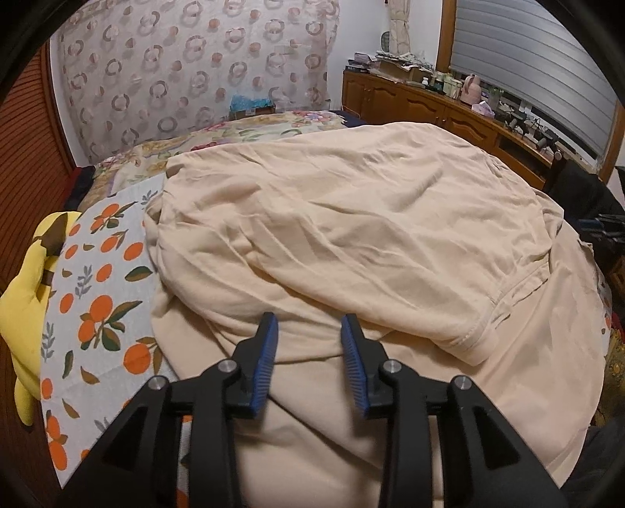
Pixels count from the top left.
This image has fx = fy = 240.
What depth does the camera see the beige garment @ <351, 234> at? 154mm
